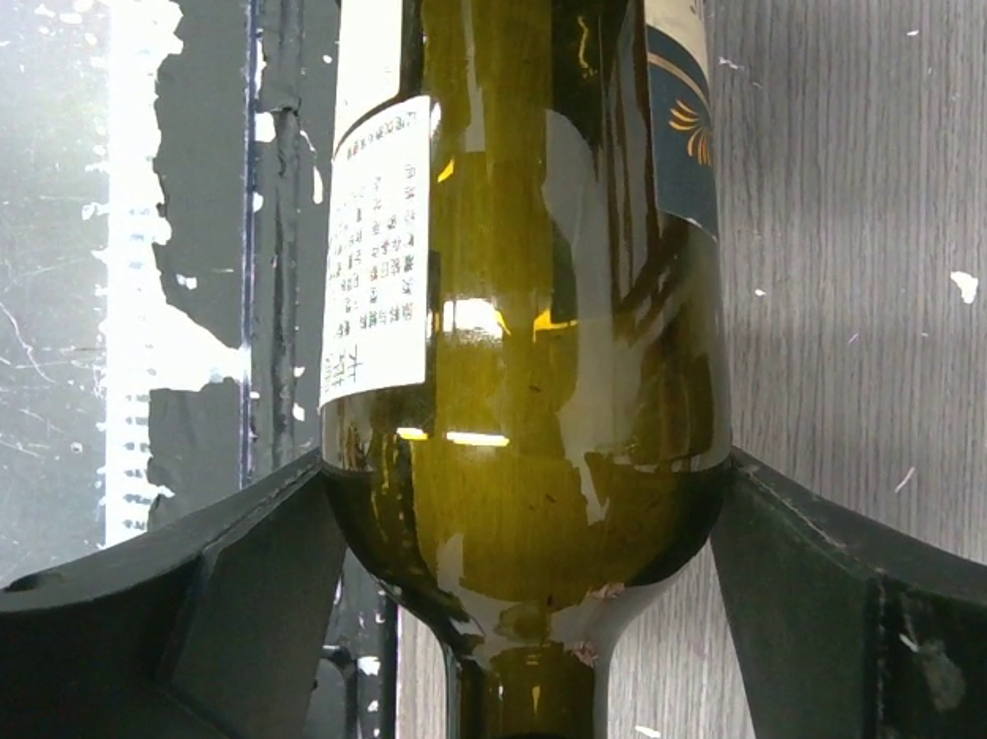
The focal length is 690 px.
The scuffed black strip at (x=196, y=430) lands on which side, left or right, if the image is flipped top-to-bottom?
left
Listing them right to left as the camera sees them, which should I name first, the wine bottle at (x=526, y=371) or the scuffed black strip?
the wine bottle
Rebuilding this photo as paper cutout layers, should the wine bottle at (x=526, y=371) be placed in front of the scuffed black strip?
yes
